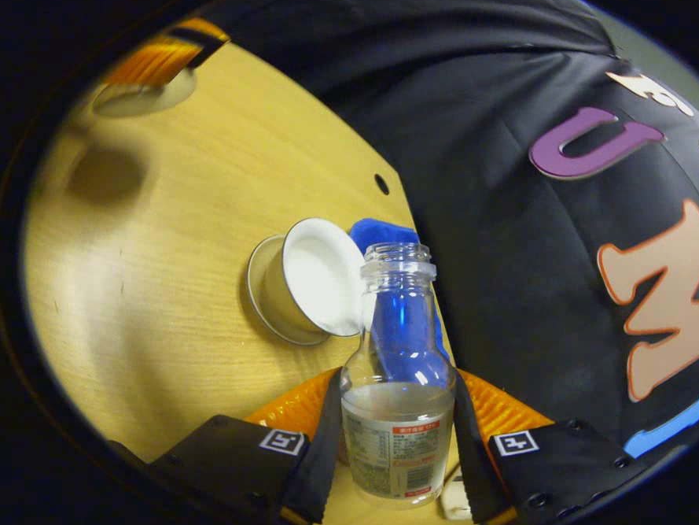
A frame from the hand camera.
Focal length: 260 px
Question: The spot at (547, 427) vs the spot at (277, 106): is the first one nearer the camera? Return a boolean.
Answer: True

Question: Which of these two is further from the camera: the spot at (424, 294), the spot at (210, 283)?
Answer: The spot at (210, 283).

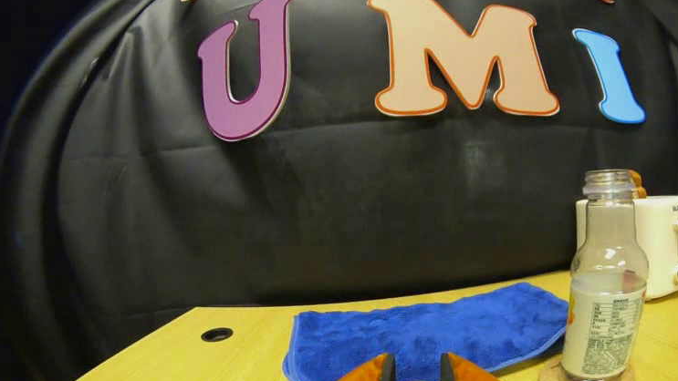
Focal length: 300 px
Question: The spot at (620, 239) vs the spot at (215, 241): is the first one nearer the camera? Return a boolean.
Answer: True

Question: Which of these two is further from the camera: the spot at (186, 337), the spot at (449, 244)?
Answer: The spot at (449, 244).

